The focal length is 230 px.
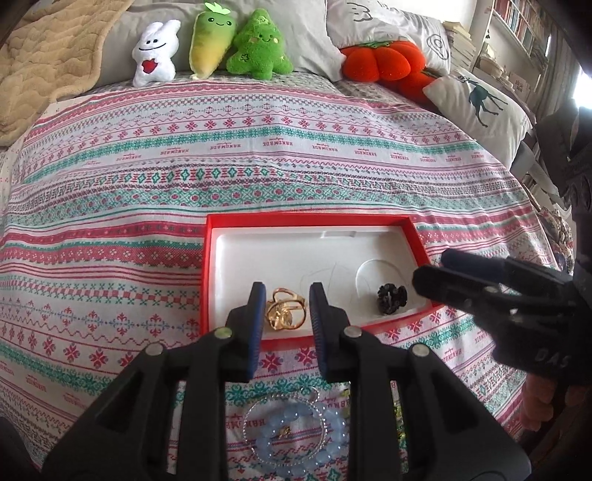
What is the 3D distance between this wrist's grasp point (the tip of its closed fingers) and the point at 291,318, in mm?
19

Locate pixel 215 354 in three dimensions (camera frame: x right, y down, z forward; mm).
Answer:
(-24, 41, 67)

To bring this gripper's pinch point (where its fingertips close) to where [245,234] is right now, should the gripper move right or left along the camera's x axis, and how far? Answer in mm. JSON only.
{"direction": "left", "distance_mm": 31}

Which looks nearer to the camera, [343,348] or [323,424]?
[343,348]

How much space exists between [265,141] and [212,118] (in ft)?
0.308

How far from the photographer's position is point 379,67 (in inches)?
21.33

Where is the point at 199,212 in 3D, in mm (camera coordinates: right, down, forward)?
(-86, -21, 215)

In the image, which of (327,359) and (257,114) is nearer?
(327,359)

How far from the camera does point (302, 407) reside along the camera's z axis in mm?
136

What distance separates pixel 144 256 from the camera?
17.9cm

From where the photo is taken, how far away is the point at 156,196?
0.207 meters

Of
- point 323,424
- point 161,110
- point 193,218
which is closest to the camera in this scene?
point 323,424

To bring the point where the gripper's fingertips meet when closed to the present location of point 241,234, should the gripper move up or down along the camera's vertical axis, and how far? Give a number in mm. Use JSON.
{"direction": "up", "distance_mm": 34}

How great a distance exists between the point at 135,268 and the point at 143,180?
4.17 inches

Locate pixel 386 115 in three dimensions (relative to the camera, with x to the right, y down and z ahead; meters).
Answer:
(0.204, -0.241, 0.389)

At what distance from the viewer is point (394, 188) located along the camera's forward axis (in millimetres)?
300

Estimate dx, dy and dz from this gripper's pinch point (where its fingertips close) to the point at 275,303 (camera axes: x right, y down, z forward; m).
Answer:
(-0.007, 0.010, 0.013)

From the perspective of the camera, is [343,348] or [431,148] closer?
[343,348]

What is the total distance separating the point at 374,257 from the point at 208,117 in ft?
0.966

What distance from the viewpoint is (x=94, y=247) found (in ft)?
0.535

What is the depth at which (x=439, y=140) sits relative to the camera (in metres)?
0.362

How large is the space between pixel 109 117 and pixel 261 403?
17.50 inches

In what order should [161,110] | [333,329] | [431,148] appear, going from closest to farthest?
1. [333,329]
2. [161,110]
3. [431,148]

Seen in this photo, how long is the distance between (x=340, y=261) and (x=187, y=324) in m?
0.133

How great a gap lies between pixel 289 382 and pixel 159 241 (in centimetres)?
16.4

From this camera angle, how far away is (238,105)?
1.020 ft

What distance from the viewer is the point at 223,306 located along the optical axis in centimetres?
13.9
